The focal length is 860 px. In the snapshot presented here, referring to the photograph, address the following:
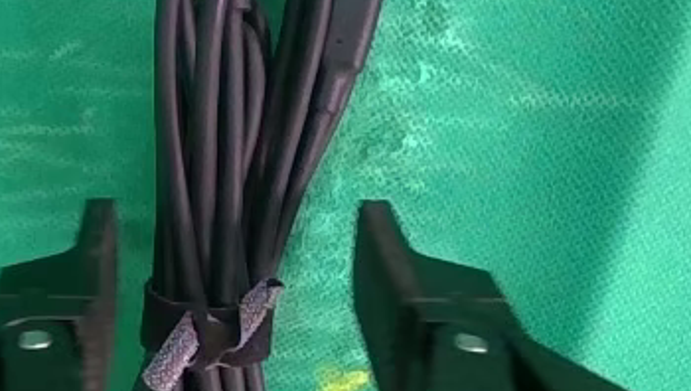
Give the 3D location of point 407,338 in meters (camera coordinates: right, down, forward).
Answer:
(0.009, 0.022, 0.134)

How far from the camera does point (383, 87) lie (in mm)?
199

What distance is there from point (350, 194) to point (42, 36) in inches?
3.08

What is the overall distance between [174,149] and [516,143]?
83mm

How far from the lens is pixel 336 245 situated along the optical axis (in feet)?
0.67

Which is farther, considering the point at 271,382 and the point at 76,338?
the point at 271,382

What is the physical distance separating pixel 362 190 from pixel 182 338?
5.7cm

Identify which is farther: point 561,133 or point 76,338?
point 561,133

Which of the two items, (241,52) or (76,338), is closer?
(76,338)

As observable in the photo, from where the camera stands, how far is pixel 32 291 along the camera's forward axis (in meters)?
0.13

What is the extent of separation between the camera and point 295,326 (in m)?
0.20

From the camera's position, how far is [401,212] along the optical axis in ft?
0.67

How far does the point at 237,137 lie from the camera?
167mm

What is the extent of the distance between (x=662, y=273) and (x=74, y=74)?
0.14m

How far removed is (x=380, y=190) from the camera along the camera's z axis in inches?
7.99

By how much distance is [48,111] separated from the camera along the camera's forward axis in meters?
0.18

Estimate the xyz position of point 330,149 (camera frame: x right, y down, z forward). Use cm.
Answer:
(-0.4, -1.1, 20.0)

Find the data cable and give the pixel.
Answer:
(241, 121)
